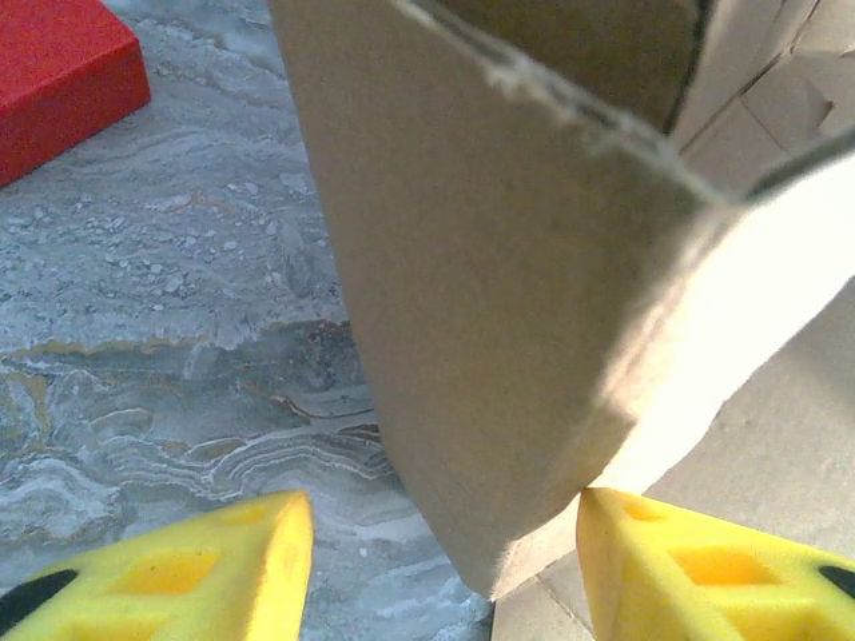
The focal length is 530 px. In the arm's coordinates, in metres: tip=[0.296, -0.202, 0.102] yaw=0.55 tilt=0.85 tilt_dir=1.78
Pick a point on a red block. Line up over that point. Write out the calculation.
Red block: at (54, 68)
Where the gripper would land: (346, 512)
Gap right in the image ≈ -0.098 m
Gap up in the image ≈ 0.120 m
Image right, in the arm's axes = (cos(yaw), sin(yaw)) = (cos(0.55), sin(0.55)) = (0.853, 0.523)
Image up, in the arm's axes = (-sin(yaw), cos(yaw)) = (-0.523, 0.853)
Move = gap right × image right + gap up × image up = -0.098 × (0.853, 0.523) + 0.120 × (-0.523, 0.853) = (-0.146, 0.051) m
Goal = tip + move = (0.296, -0.202) + (-0.146, 0.051) = (0.150, -0.151) m
Length of the move = √((-0.146)² + 0.051²) = 0.155 m
Lined up to begin with (within 0.02 m)? 0.155 ≥ 0.02, so no
